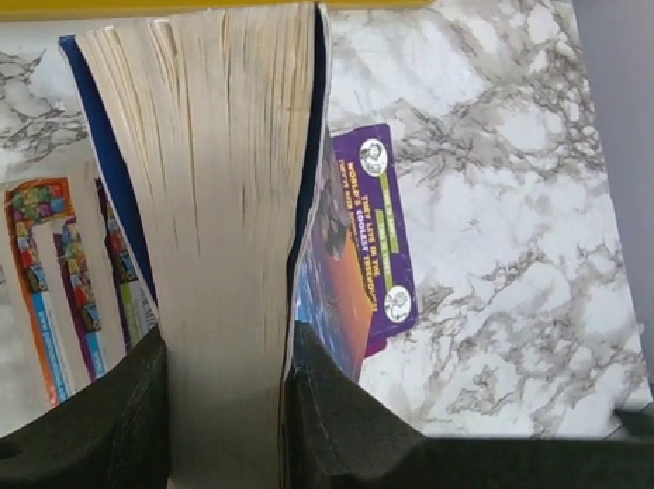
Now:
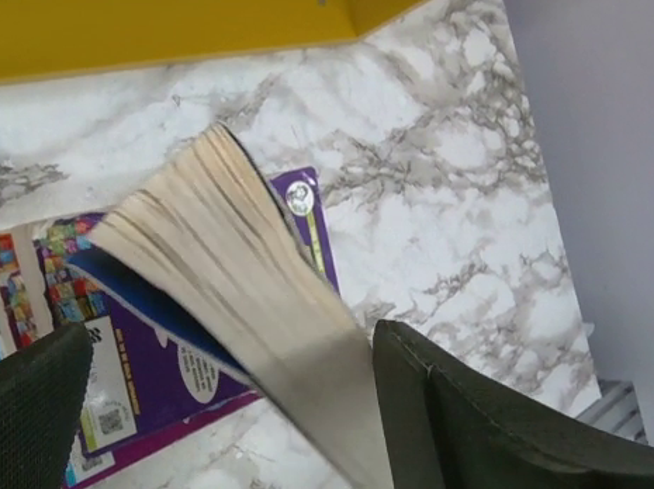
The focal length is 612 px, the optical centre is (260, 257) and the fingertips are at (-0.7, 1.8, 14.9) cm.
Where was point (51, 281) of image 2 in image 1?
[112, 228]
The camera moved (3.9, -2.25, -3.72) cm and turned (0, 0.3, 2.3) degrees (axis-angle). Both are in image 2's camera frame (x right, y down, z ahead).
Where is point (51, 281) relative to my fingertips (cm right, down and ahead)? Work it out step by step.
In image 1: (112, 228)
Lens distortion: small
With the camera's turn undone = (112, 228) rotated by (0, -0.3, -2.3) degrees = (108, 234)
Disparity in x = 108 - 51 = 57 px
Pixels from centre = 108 - 260 = -152 px
Depth = (focal length · move right - pixels from centre · move ahead) / disparity = (612 · 3.9 - (-152) · (-3.72)) / 57 = (2386.8 - 565.44) / 57 = 1821.36 / 57 = 32.0 cm
Right of the camera = (x - centre x) · depth / focal length = (51 - 260) · 32.0 / 612 = -10.9 cm
Down from the camera = (y - centre y) · depth / focal length = (281 - 257) · 32.0 / 612 = 1.3 cm
From the fingertips = (right, down, depth) - fingertips = (-10.9, 1.3, 32.0) - (-0.7, 1.8, 14.9) = (-10.2, -0.5, 17.1) cm
Between the fingers? no
